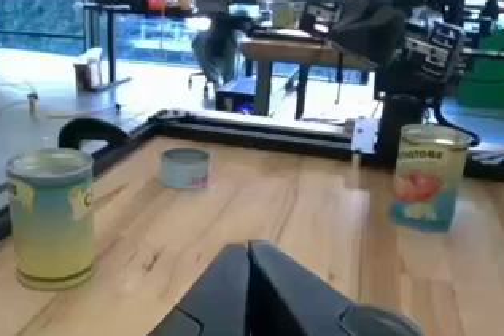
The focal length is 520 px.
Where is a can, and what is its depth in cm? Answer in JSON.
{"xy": [50, 171], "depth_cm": 39.6}
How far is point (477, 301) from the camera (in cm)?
42.4
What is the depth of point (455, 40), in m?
0.52
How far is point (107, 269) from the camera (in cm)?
44.9
